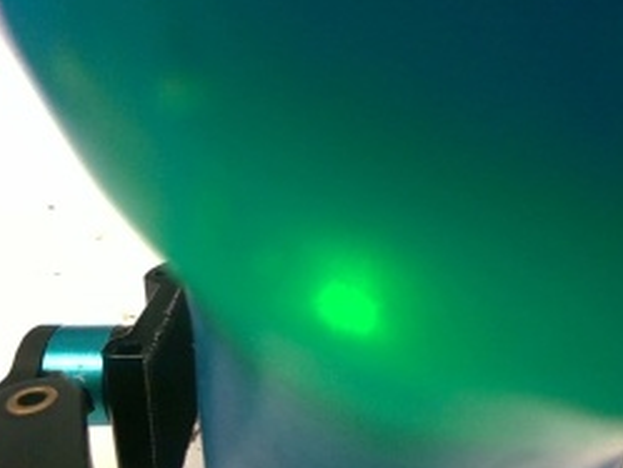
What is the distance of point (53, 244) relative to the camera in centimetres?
21.3

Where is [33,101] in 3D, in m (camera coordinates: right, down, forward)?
(-0.152, -0.072, 0.295)

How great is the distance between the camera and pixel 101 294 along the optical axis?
19.5 cm

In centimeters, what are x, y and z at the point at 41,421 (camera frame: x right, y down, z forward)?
(-3.2, 2.2, 6.2)

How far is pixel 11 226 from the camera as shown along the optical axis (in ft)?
0.724

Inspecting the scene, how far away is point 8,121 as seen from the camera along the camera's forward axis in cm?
27.9

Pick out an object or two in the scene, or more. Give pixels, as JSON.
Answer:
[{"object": "blue bottle", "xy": [464, 211]}]

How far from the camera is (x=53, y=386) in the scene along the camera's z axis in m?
0.068

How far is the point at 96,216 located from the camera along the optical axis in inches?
8.88

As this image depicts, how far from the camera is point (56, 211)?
8.98 inches

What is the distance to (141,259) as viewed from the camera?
0.683 feet
